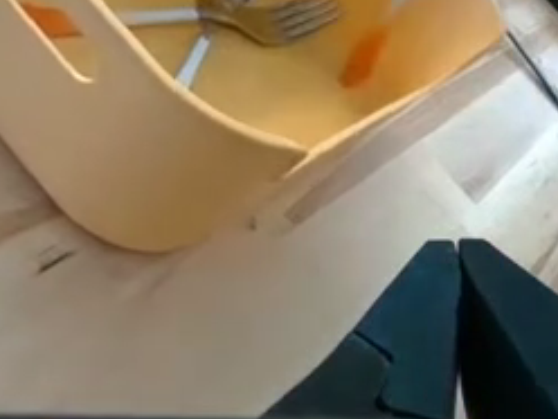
Range to the spot at 275,111?

Approx. 31.1 cm.

depth of the spot at 264,379

Approx. 23.6 cm.

Can you tell me which is farther away, the spot at 302,289 or the spot at 151,176?

The spot at 302,289.

